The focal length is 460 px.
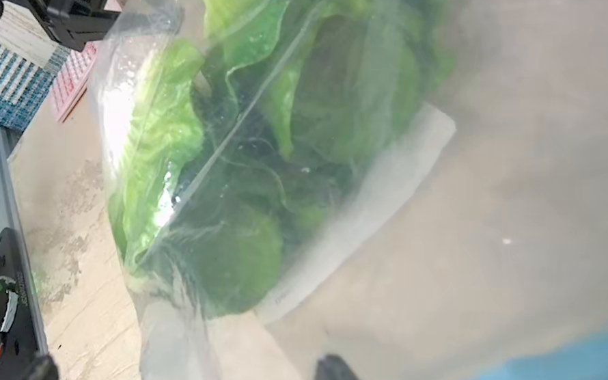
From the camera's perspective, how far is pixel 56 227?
438 mm

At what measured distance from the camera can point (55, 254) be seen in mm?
423

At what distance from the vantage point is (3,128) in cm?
62.2

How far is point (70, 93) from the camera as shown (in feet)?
1.61
